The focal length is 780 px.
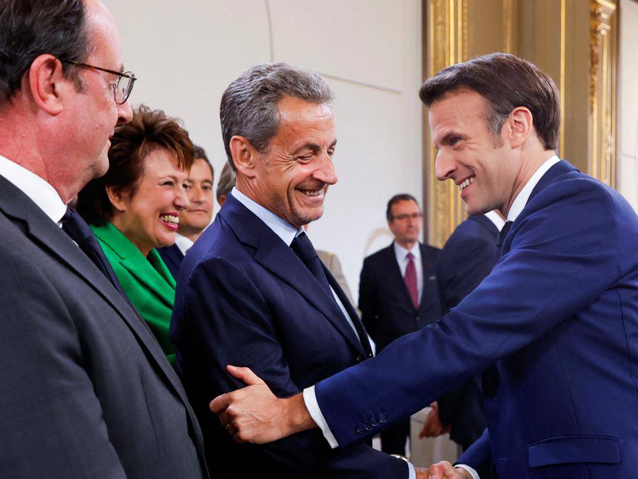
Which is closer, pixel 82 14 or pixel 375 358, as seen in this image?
pixel 82 14

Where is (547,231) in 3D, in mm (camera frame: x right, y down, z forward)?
(439, -15, 1523)

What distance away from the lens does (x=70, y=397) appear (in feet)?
2.76

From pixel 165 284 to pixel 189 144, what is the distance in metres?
0.41

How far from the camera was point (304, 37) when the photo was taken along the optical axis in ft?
17.2

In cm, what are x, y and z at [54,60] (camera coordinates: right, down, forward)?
(-35, -23, 101)

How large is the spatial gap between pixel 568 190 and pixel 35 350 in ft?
3.61

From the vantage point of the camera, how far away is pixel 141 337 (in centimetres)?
102

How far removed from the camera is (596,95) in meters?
6.70

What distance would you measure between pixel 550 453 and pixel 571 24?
5.80 m

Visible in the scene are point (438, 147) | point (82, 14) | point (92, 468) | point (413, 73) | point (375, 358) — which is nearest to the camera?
point (92, 468)

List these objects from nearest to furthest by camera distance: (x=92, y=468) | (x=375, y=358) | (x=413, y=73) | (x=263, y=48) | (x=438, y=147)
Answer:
1. (x=92, y=468)
2. (x=375, y=358)
3. (x=438, y=147)
4. (x=263, y=48)
5. (x=413, y=73)

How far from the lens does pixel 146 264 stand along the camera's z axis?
191 cm

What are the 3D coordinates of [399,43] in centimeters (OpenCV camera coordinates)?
(60, -147, 592)

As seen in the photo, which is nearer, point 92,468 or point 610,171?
point 92,468

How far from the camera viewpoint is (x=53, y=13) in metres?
1.00

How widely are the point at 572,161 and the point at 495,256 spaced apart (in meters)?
4.06

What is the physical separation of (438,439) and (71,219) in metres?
2.60

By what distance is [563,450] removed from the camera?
1.45 metres

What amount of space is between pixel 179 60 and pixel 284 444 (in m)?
3.46

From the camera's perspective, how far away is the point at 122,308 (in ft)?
3.32

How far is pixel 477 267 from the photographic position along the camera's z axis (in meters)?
3.10

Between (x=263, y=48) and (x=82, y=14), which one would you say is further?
(x=263, y=48)
